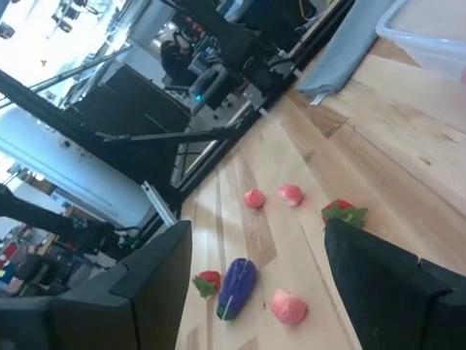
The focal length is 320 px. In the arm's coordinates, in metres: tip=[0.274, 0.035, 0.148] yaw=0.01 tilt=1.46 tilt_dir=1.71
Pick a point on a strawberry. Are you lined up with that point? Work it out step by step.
Strawberry: at (207, 281)
Where the gripper would land if lowered straight down: below the picture
Error right in the picture ≈ -0.224 m
Error up in the picture ≈ 0.213 m
Picture right, in the arm's axes = (cos(yaw), sin(yaw)) = (cos(0.01), sin(0.01)) = (1.000, 0.010)
Picture up, in the arm's axes = (-sin(yaw), cos(yaw)) = (-0.010, 1.000)
Move = error right * picture right + error up * picture up = -0.224 * (1.000, 0.010) + 0.213 * (-0.010, 1.000) = (-0.226, 0.211) m
Goal = tip + move = (0.274, 0.035) + (-0.226, 0.211) = (0.048, 0.246) m
Distance to move = sqrt((-0.226)^2 + 0.211^2) = 0.309 m
Lined up (within 0.02 m)? 0.309 >= 0.02, so no
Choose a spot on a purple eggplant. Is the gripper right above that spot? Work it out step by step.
Purple eggplant: at (240, 278)
Where the gripper would land if lowered straight down: below the picture
Error right in the picture ≈ -0.158 m
Error up in the picture ≈ 0.174 m
Picture right, in the arm's axes = (cos(yaw), sin(yaw)) = (cos(0.01), sin(0.01)) = (1.000, 0.010)
Picture up, in the arm's axes = (-sin(yaw), cos(yaw)) = (-0.010, 1.000)
Move = error right * picture right + error up * picture up = -0.158 * (1.000, 0.010) + 0.174 * (-0.010, 1.000) = (-0.160, 0.172) m
Goal = tip + move = (0.274, 0.035) + (-0.160, 0.172) = (0.114, 0.207) m
Distance to move = sqrt((-0.160)^2 + 0.172^2) = 0.235 m
Lined up (within 0.02 m)? 0.235 >= 0.02, so no
